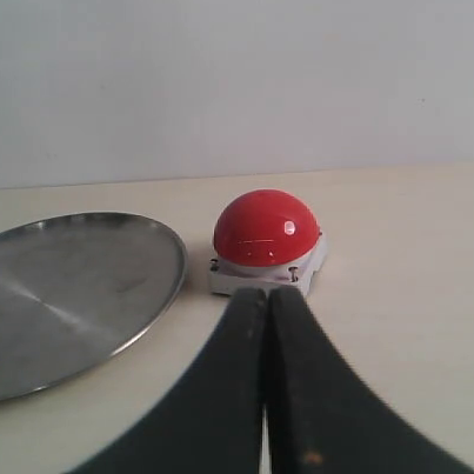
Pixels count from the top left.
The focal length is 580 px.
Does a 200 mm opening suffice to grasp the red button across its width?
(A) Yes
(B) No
(A) Yes
